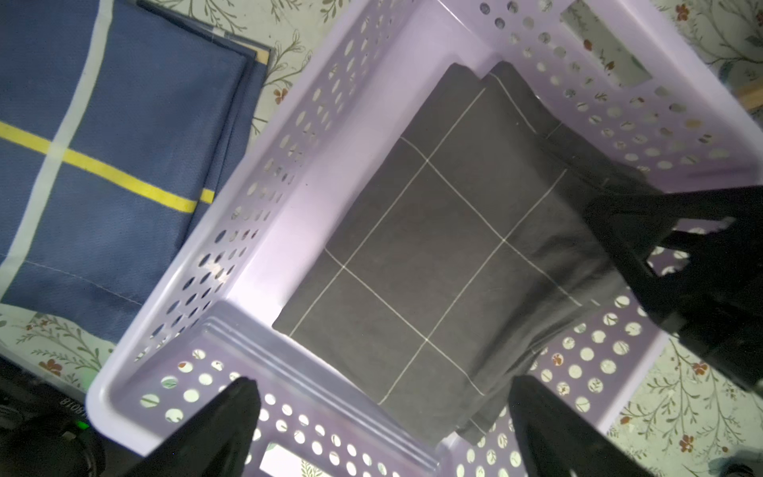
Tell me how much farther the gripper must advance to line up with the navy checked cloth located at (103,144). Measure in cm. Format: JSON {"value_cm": 13.2}
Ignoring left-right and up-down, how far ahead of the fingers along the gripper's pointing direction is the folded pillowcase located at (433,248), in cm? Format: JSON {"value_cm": 13.1}
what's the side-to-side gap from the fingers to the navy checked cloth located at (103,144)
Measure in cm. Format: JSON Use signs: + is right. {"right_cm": -19.5}
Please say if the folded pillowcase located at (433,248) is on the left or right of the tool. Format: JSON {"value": "right"}
